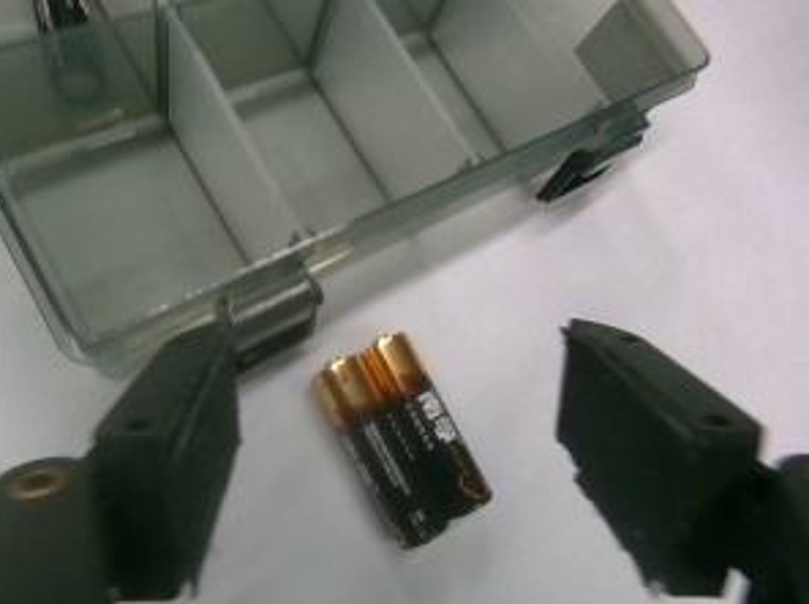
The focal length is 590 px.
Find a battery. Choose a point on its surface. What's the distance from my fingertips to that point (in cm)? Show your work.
Where the fingertips would meet: pixel (394, 366), depth ~ 11.4 cm
Battery: pixel (412, 515), depth ~ 14.3 cm
Forward = object depth - fingertip depth = 14.3 - 11.4 = 2.9 cm
Right of the fingertips ~ 0.7 cm
Down from the fingertips ~ 3.8 cm
Straight-line distance = sqrt(forward**2 + right**2 + down**2) = sqrt(2.9**2 + 0.7**2 + 3.8**2) = 4.8 cm
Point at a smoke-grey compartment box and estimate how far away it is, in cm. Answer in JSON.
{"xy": [213, 142], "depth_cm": 14.1}
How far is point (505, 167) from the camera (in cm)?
14.9
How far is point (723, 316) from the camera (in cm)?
20.7
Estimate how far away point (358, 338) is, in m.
0.166
